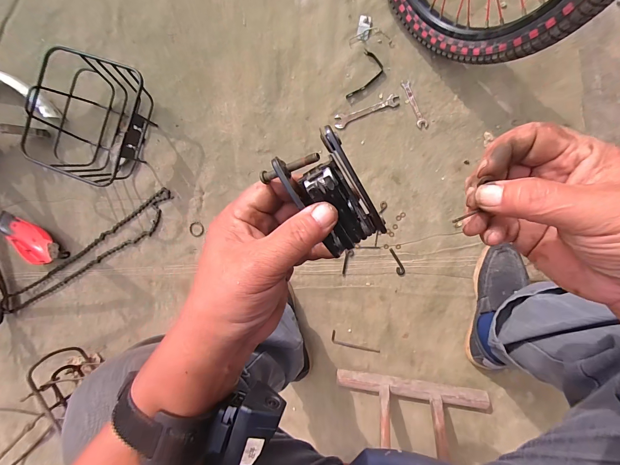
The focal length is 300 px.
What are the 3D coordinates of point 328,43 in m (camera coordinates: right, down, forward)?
(0.043, -0.435, 0.682)

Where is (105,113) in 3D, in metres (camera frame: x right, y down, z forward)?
(-0.506, -0.294, 0.734)

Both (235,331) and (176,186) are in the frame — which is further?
(176,186)

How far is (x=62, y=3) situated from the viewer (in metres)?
0.713

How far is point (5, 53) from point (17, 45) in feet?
0.143

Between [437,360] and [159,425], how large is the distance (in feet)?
2.084

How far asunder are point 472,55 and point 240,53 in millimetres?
498

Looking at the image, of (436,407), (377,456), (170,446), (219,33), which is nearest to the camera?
(170,446)

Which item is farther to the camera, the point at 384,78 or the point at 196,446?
the point at 384,78

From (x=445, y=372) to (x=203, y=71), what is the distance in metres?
0.892

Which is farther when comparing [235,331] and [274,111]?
[274,111]

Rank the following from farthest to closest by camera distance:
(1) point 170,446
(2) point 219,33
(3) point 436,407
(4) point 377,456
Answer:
(2) point 219,33 > (3) point 436,407 > (4) point 377,456 > (1) point 170,446

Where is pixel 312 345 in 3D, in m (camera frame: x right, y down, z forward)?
(0.006, 0.266, 0.697)

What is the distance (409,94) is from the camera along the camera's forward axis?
666 millimetres

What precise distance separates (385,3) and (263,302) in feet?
2.478

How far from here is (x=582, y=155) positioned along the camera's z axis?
17.6cm

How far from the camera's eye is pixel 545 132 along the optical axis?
0.181 meters

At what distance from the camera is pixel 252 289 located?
179 mm

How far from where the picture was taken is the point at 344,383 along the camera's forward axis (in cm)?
67.3

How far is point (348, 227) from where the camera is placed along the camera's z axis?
21.0 cm

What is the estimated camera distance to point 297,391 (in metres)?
0.708

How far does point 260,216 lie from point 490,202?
150mm

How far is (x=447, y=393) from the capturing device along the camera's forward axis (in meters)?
0.639
